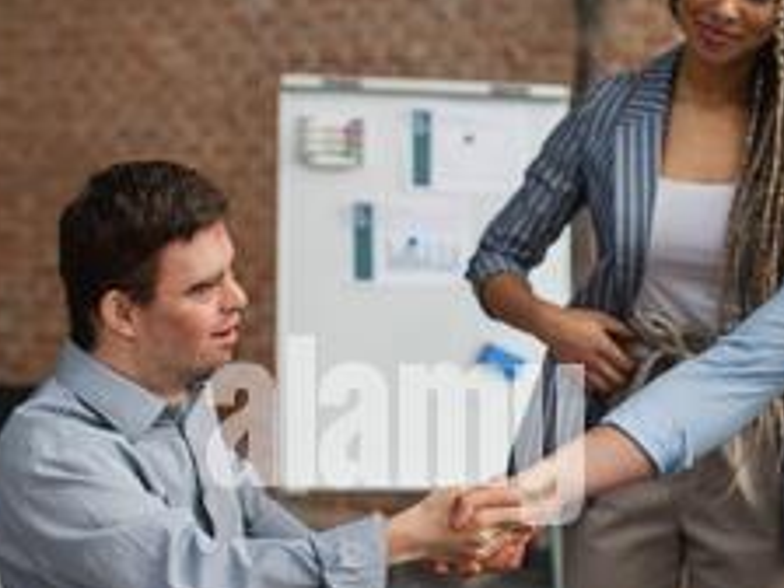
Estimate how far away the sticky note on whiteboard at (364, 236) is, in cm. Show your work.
Opposite edges: (363, 201), (363, 281)
Actual size ≈ 26.9 cm
Size in the image = 281 - 201 = 80 px
Focal length ≈ 1540 px
Distance = focal length × actual size / size in the image = 1540 × 26.9 / 80 = 517.8 cm
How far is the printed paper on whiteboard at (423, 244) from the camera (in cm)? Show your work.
Opposite edges: (366, 238), (478, 238)
Actual size ≈ 37.8 cm
Size in the image = 478 - 366 = 112 px
Distance = focal length × actual size / size in the image = 1540 × 37.8 / 112 = 519.7 cm
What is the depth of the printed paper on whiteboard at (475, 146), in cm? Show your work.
Opposite edges: (432, 150), (531, 150)
Actual size ≈ 33.1 cm
Size in the image = 531 - 432 = 99 px
Distance = focal length × actual size / size in the image = 1540 × 33.1 / 99 = 514.9 cm
